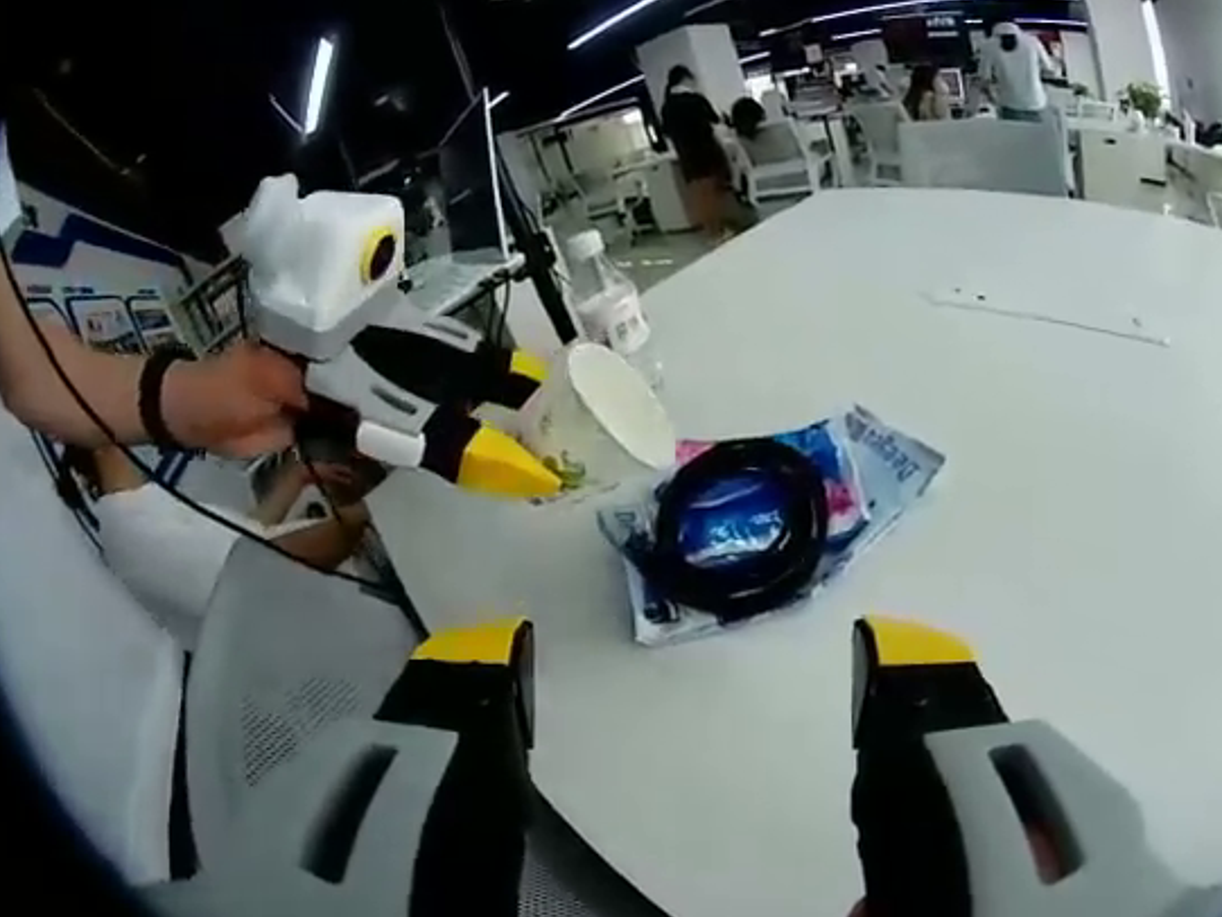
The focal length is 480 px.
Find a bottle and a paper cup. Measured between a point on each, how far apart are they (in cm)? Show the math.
Bottle: at (604, 294), depth ≈ 41.0 cm
Paper cup: at (595, 423), depth ≈ 19.8 cm
Difference across the image ≈ 11.3 cm
Depth difference = 41.0 - 19.8 = 21.2 cm
Total distance = sqrt(difference across the image^2 + depth difference^2) = sqrt(11.3^2 + 21.2^2) = 24.0 cm
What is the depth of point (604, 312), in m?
0.413
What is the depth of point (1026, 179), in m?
0.788
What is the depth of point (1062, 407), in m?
0.288
